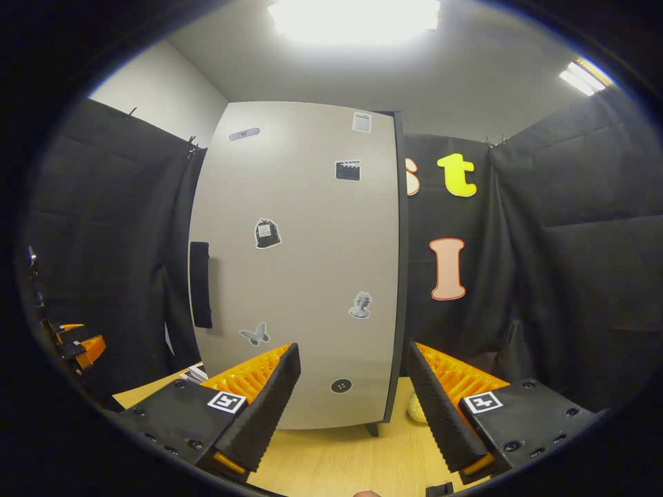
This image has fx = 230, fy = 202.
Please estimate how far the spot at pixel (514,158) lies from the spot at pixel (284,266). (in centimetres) 112.4 centimetres
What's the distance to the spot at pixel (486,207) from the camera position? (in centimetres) 86.8 centimetres
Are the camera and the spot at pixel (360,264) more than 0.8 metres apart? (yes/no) no
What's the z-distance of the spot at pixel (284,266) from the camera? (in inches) 13.6 inches
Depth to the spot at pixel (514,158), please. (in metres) 0.697 metres
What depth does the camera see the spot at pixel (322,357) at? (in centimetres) 34.5 centimetres
